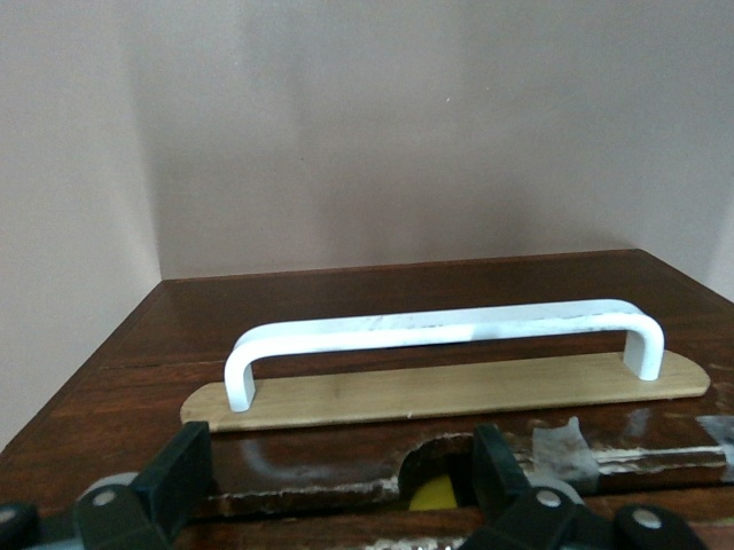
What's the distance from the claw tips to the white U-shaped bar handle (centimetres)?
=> roughly 10.5 cm
